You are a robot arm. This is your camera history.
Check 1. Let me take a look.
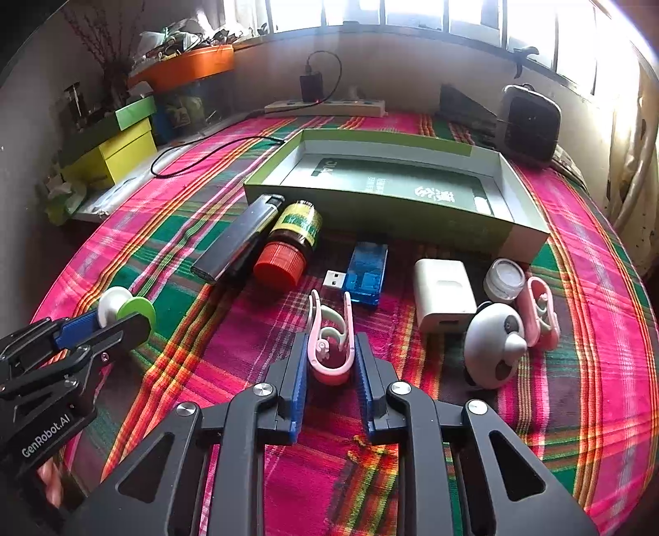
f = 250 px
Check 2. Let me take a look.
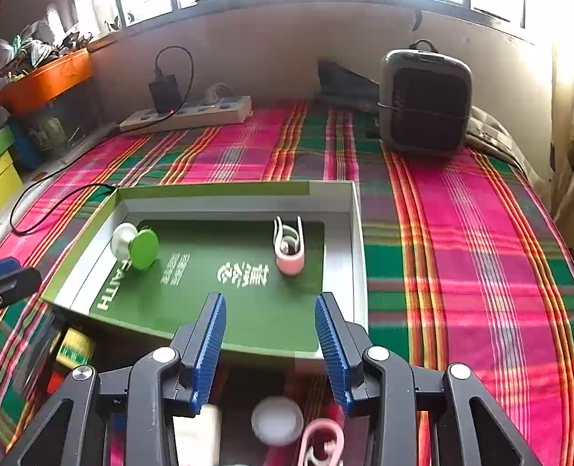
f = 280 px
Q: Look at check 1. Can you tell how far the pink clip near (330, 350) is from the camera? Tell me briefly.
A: Looks like 11.2cm.
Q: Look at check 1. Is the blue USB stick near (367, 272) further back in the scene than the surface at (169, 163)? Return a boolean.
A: False
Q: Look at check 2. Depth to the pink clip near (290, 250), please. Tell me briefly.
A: Roughly 21.5cm.
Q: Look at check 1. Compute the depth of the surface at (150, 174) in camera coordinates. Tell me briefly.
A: Around 33.6cm.
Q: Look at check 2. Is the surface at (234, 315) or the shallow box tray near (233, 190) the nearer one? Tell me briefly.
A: The surface at (234, 315) is nearer.
